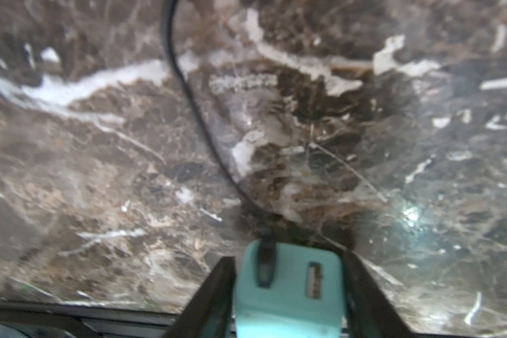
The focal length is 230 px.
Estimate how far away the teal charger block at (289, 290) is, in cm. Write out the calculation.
Physical span ≈ 4.0 cm
Edge pixels: (234, 290), (343, 290)
Span in pixels = 343 - 234 = 109 px
Distance = focal length · physical span / span in pixels = 230 · 4.0 / 109 = 8.4 cm
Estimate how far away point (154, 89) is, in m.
0.070
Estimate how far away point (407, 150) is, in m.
0.067
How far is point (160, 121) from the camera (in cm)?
7.6
